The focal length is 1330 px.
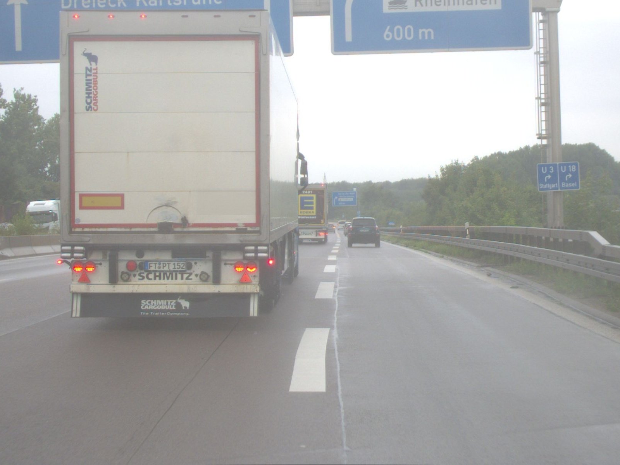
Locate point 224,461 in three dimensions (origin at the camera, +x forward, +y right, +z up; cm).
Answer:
(805, -52, -138)

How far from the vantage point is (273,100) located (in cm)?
1533

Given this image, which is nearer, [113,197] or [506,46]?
[113,197]

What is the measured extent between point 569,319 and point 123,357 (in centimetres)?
825

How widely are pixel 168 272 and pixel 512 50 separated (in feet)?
91.6

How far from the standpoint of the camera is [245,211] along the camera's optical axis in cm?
1538

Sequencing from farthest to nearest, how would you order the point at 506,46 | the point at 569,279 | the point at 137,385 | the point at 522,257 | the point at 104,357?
the point at 506,46 > the point at 522,257 > the point at 569,279 > the point at 104,357 > the point at 137,385

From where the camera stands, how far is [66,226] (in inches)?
607

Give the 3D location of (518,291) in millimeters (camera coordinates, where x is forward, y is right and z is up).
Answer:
(25420, 3993, -1125)

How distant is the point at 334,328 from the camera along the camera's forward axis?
50.6ft

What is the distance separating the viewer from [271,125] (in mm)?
15356

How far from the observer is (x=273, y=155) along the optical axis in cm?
1533

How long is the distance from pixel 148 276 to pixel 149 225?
588mm

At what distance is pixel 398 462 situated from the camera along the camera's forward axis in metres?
8.13

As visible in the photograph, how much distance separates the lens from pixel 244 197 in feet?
50.4

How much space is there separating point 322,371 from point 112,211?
410cm

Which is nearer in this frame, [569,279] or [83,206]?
[83,206]

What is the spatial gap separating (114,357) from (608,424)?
5.83m

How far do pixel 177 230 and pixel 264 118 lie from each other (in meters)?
1.64

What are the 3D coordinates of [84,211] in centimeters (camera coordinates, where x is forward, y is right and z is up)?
(1543, -262, 24)

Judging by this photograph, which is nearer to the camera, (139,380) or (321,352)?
(139,380)

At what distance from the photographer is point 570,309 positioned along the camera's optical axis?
2040 centimetres

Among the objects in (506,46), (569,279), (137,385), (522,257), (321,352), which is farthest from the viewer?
(506,46)
